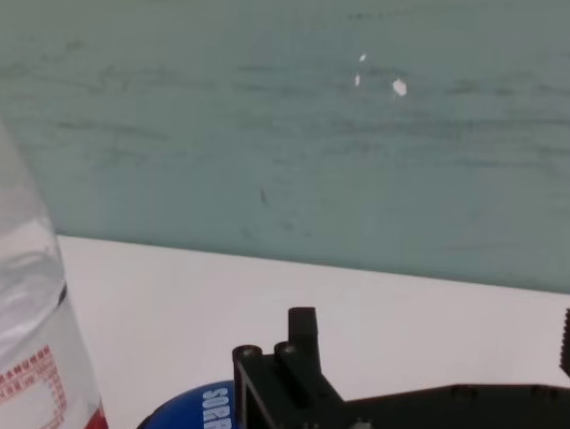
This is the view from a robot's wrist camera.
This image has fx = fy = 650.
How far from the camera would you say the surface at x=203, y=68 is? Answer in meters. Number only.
0.446
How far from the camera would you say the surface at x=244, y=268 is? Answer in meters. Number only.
0.472
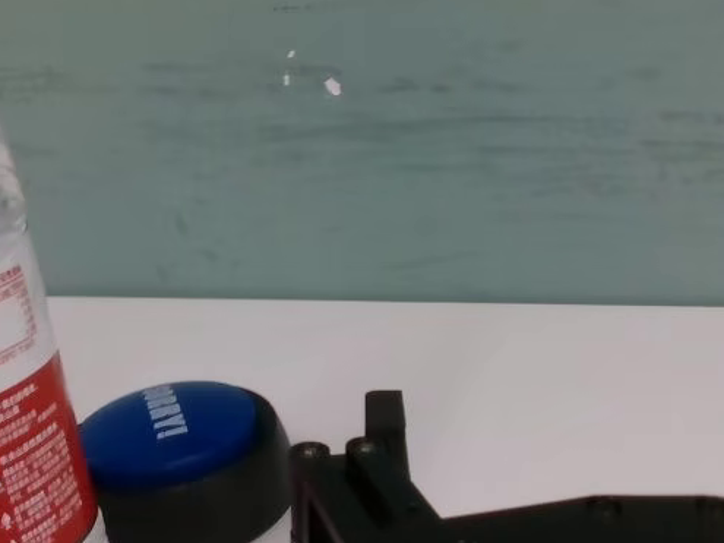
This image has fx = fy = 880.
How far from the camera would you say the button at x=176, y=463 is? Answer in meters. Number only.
0.293
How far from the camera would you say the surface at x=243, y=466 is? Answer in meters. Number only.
0.304
